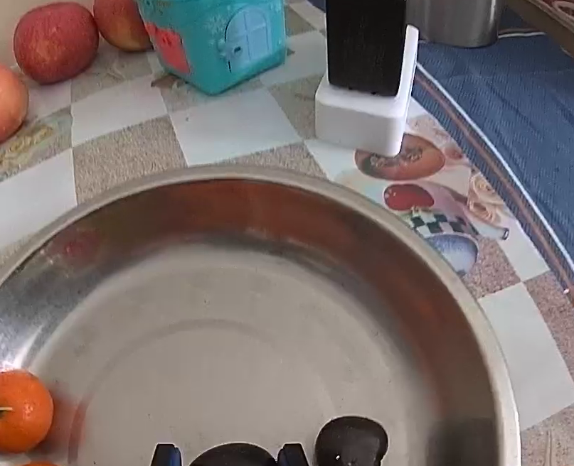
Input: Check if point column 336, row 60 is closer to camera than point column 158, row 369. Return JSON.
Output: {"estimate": false}
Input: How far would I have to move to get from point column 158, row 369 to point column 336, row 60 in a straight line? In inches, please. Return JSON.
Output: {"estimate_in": 6.9}
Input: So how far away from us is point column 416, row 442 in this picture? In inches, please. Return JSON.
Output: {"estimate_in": 5.9}
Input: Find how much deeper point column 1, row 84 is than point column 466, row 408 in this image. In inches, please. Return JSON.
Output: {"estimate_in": 4.7}
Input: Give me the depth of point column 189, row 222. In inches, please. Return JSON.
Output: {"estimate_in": 7.9}
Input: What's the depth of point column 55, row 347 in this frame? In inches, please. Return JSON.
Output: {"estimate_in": 7.1}
